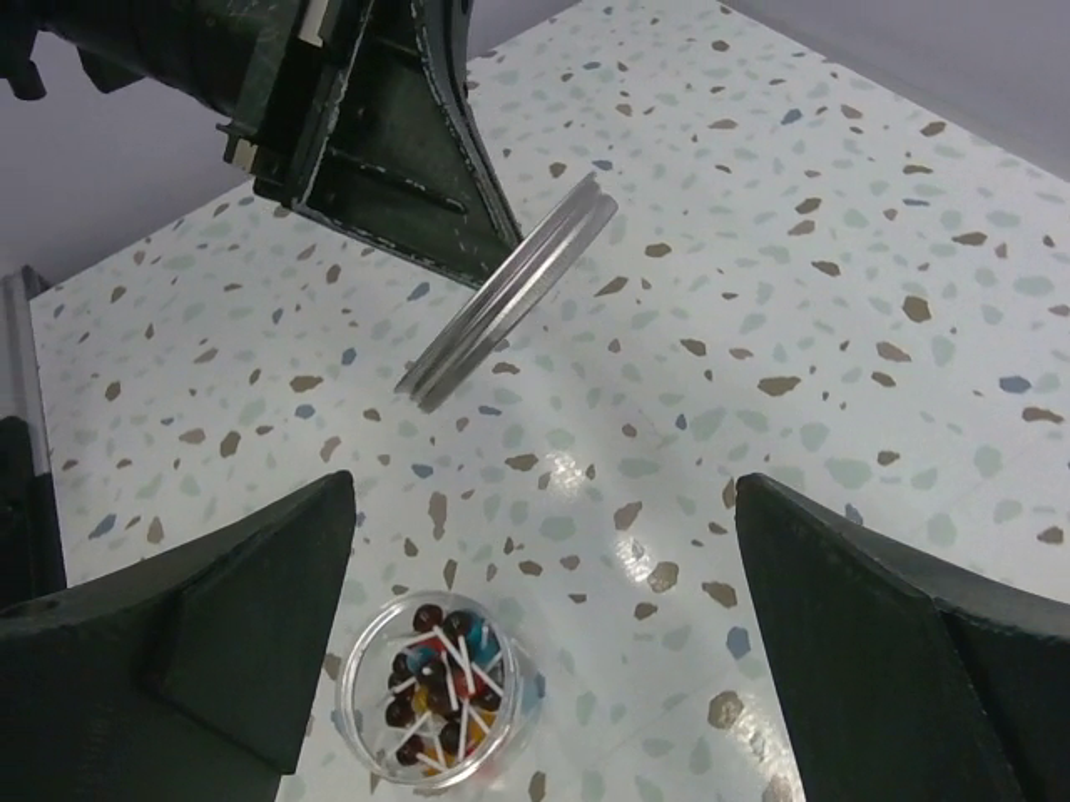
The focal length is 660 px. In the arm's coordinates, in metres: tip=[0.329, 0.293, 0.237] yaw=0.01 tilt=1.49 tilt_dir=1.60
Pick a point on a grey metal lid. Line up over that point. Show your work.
Grey metal lid: pixel (559, 241)
Spot straight below the gripper: (632, 696)
Offset right in the image ~ 0.009 m, after correcting for the viewing angle (in raw pixels, the point is left of the landing spot)
Offset up in the image ~ 0.047 m
Image right, in the arm's axes = (cos(yaw), sin(yaw)) = (cos(0.01), sin(0.01)) = (1.000, 0.010)
Image up, in the arm's axes = (-sin(yaw), cos(yaw)) = (-0.010, 1.000)
Move = offset right * image right + offset up * image up = 0.009 * (1.000, 0.010) + 0.047 * (-0.010, 1.000) = (0.009, 0.047) m
New position = tip + move = (0.329, 0.293) + (0.009, 0.047) = (0.338, 0.340) m
Distance to move = sqrt(0.009**2 + 0.047**2) = 0.048 m
Lined up before moving (within 0.02 m)? 0.048 >= 0.02, so no
